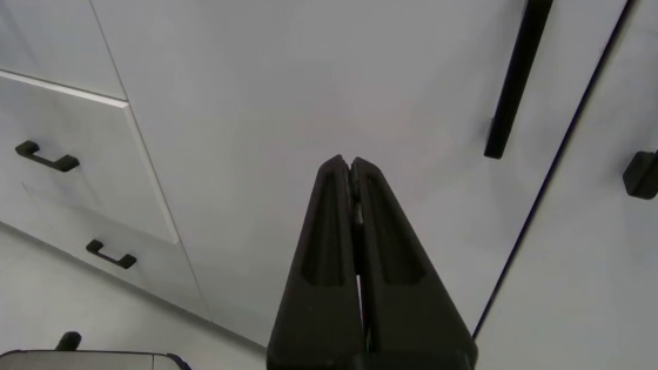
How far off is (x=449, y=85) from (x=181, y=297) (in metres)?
0.59

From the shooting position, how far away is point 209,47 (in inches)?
12.06

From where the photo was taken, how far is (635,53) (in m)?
0.19

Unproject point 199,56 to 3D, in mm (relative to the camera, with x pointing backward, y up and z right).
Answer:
(-316, 107, -108)

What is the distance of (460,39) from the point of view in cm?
22.1

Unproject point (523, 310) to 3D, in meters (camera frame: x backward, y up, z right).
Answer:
(-0.330, -0.108, 0.167)

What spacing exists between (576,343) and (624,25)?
0.27 metres

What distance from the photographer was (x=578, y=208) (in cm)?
25.1

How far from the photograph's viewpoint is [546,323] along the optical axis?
33.0cm

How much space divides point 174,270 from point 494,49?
55.4 centimetres

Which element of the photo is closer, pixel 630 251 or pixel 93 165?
pixel 630 251

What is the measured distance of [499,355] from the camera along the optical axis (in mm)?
384

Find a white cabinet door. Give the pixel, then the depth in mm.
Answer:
(301,62), 282 mm

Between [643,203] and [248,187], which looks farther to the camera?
[248,187]

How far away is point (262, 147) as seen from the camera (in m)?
0.35

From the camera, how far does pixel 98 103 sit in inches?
15.94

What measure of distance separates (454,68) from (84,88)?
386mm

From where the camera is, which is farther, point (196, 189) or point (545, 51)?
point (196, 189)
